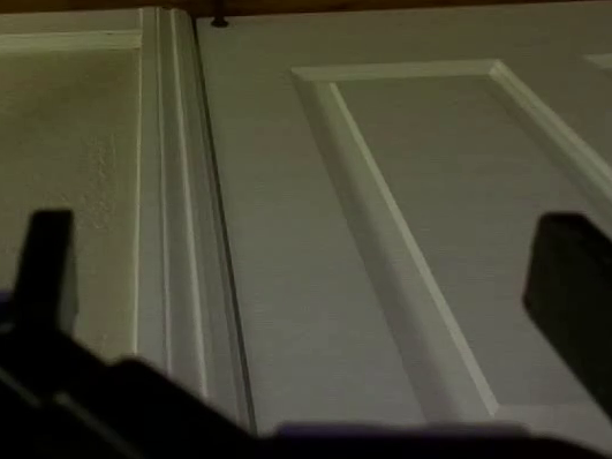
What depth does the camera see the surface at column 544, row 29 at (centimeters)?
The camera is 119.1cm from the surface at column 544, row 29.
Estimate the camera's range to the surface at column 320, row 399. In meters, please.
Somewhere near 0.550m.
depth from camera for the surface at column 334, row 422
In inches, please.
Its depth is about 20.9in.
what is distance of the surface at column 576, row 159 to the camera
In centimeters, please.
That's 85.7cm.
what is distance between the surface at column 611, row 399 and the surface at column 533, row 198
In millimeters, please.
Straight line: 662mm.
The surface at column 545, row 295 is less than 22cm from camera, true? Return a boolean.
true
